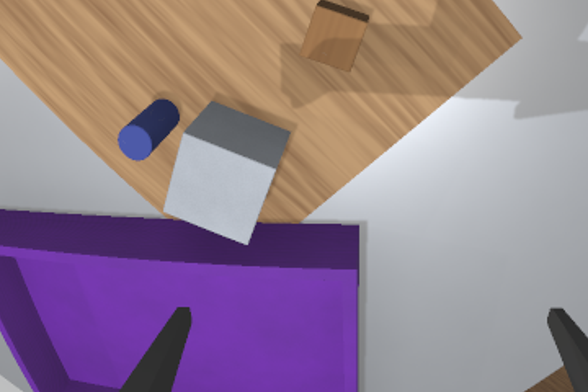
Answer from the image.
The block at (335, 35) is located 133 mm from the end effector's fingertips.
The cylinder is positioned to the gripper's left.
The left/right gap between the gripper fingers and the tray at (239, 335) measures 84 mm to the left.
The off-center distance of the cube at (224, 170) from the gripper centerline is 64 mm to the left.
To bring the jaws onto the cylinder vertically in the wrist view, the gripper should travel 23 mm up.
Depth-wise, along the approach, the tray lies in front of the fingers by 154 mm.
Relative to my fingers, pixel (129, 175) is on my left.
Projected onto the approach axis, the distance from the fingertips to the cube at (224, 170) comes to 100 mm.
